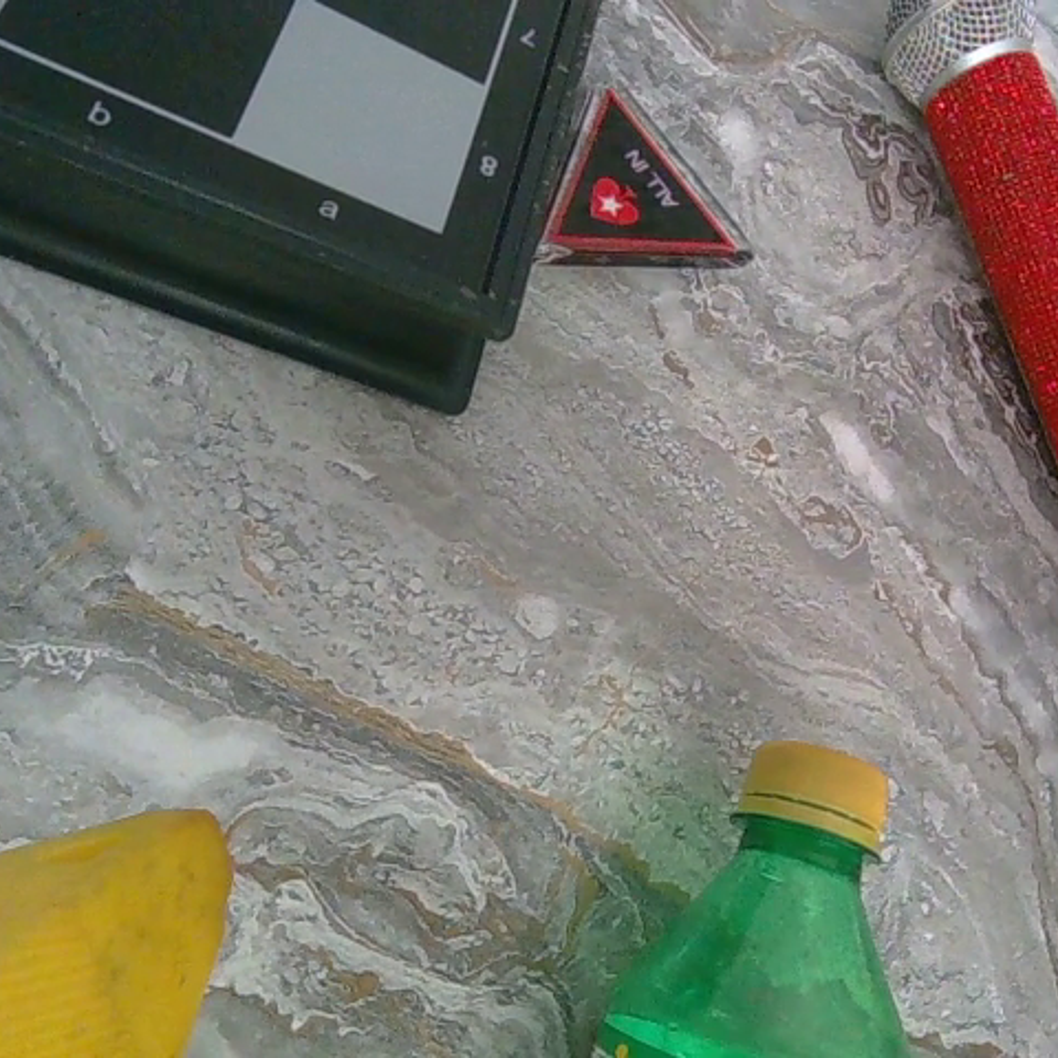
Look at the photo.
Q1. If the small triangular card seen at 635,208 were stacked directly on top of the yellow cap seen at 805,783, which way would the small triangular card seen at 635,208 have to shift sideways in the image: right or left?
A1. right

Q2. If the picture were reflected across its vertical centre line, is the yellow cap seen at 805,783 then to the right or left of the small triangular card seen at 635,208?
A2. left

Q3. If rows were numbered upward starting from the bottom edge, which of the small triangular card seen at 635,208 or the green bottle seen at 768,970 would be in a lower-numbered row?
A3. the green bottle

Q4. Moving the green bottle seen at 768,970 away from the photo's centre by pushing: which side is the pusher on, left or right?
A4. left

Q5. Suppose a depth sensor's output is colored so far things are bright and near things are dark. Which of the green bottle seen at 768,970 or the small triangular card seen at 635,208 shows up darker?
A5. the green bottle

